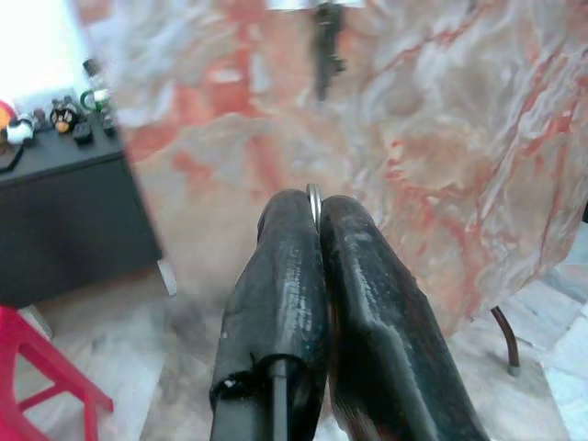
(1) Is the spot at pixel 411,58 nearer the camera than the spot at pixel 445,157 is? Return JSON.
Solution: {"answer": true}
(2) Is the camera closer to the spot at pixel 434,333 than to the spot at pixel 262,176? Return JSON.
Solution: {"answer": true}
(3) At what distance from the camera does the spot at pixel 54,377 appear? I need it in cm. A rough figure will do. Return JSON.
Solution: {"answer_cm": 79}
